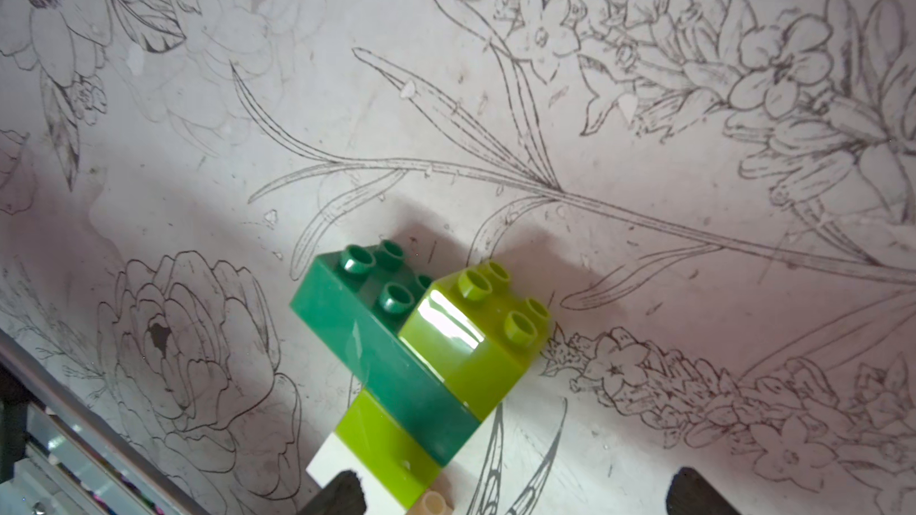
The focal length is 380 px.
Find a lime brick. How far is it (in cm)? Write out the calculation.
Position in the image: (477, 332)
Edges: (431, 284), (523, 374)
Size in pixels = √((523 - 431)² + (374 - 284)²) = 129 px
True size ≈ 3.1 cm
Depth = focal length · true size / size in pixels = 380 · 3.1 / 129 = 9.1 cm
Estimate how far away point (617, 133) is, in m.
0.11
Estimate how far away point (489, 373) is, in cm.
9.7
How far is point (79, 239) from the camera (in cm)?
18.8
